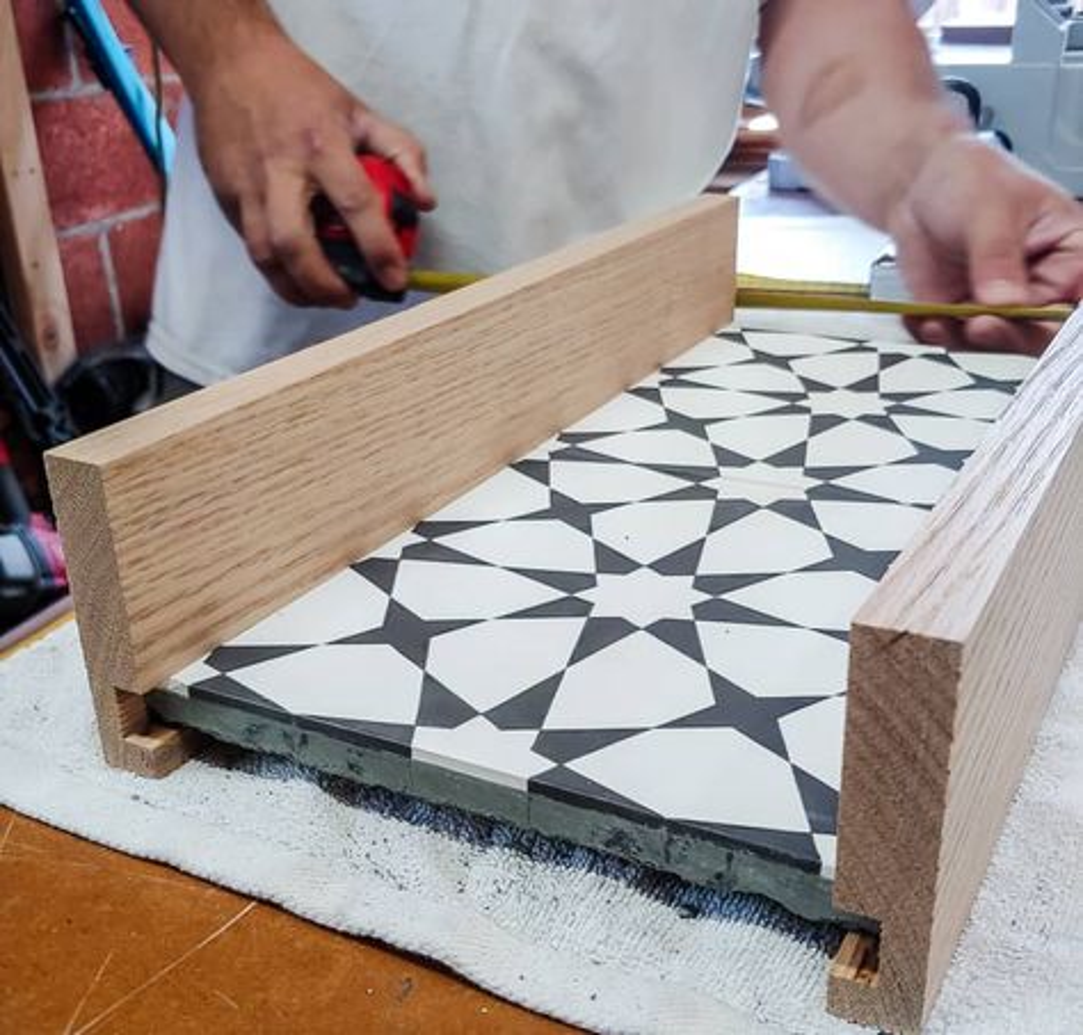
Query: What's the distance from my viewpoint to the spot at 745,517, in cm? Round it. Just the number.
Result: 84
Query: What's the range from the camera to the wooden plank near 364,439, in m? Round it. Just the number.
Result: 0.79
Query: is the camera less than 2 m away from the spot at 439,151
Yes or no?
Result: yes
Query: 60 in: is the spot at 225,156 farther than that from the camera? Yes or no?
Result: no
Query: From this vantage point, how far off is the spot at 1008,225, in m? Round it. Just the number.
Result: 0.98
